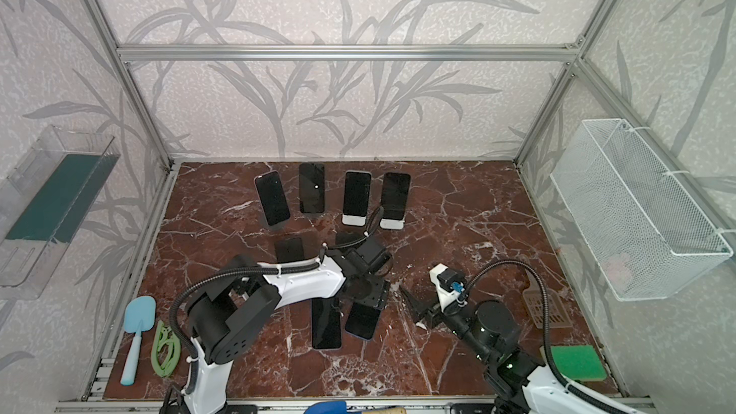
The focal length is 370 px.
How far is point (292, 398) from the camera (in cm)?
80.3
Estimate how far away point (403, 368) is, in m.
0.831
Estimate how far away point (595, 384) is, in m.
0.813
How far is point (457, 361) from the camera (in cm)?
84.8
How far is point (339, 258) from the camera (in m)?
0.707
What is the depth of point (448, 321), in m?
0.724
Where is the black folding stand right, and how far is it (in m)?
(356, 238), 0.759 m
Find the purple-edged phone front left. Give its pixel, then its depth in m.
(327, 332), 0.872 m
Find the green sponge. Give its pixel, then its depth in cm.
(577, 362), 82.2 cm
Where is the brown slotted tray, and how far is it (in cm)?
(559, 318), 89.9 cm
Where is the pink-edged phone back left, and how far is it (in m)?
(274, 204), 1.021 m
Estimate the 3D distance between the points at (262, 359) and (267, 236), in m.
0.334
